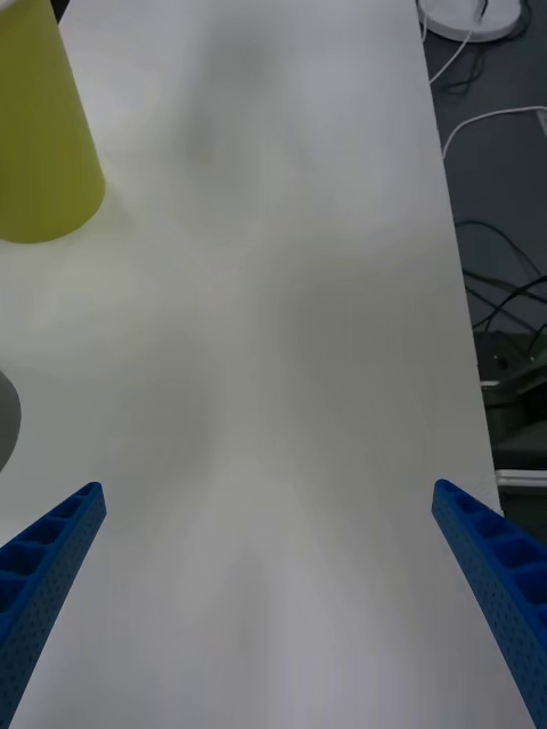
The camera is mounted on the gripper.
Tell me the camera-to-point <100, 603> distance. 35.7 cm
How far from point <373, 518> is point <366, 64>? 67.8 cm
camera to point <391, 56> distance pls 69.9 cm
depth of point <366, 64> 69.1 cm
